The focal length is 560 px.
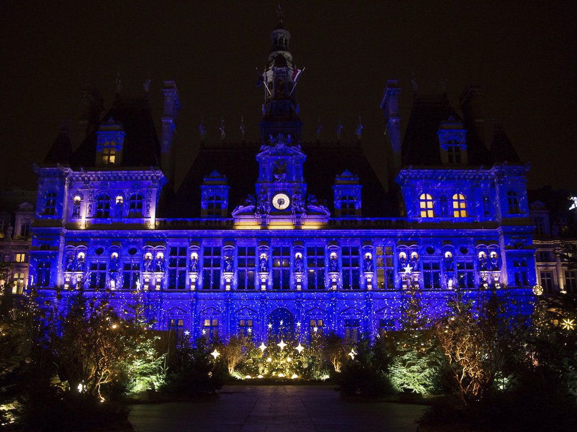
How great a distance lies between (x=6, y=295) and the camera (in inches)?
1725

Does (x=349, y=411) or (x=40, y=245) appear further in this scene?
(x=40, y=245)

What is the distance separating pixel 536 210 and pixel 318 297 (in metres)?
21.6

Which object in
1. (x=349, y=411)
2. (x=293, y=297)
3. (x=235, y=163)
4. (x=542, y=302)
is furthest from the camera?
(x=235, y=163)

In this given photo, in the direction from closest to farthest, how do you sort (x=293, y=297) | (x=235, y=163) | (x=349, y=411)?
1. (x=349, y=411)
2. (x=293, y=297)
3. (x=235, y=163)

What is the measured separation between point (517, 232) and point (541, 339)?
2728 centimetres

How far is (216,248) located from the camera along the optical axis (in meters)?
43.4

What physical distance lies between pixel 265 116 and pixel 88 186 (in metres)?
15.9

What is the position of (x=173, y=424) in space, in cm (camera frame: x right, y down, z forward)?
(-334, 607, 1621)

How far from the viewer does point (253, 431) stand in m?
14.9

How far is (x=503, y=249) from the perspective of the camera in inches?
1700

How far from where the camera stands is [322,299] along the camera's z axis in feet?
138

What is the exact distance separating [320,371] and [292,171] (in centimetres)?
1664

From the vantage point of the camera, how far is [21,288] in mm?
46976

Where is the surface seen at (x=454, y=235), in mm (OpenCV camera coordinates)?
(12875, 1530, 43582)

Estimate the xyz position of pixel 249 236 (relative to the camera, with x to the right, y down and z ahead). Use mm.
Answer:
(-3010, 1566, 43109)

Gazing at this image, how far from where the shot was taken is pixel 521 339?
62.0 feet

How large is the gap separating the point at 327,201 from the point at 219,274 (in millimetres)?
11058

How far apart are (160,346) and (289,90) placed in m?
30.9

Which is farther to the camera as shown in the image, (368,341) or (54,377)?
(368,341)

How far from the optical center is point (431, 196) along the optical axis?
1767 inches

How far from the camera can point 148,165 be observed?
44899 millimetres

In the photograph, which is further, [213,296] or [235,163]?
[235,163]
